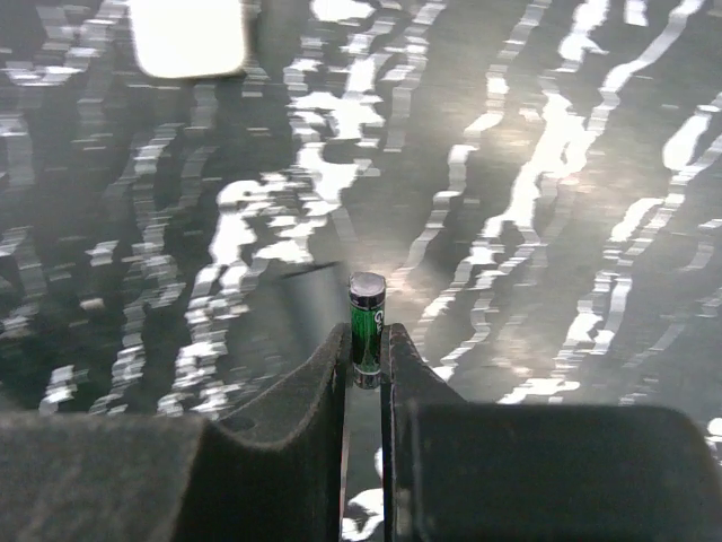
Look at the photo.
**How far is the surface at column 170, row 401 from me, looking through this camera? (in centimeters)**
31.8 cm

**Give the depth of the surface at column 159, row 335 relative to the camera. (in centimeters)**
31.0 cm

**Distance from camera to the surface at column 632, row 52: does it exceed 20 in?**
no

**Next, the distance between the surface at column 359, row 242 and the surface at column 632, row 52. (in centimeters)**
16.1 cm

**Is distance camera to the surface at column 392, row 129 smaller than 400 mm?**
yes

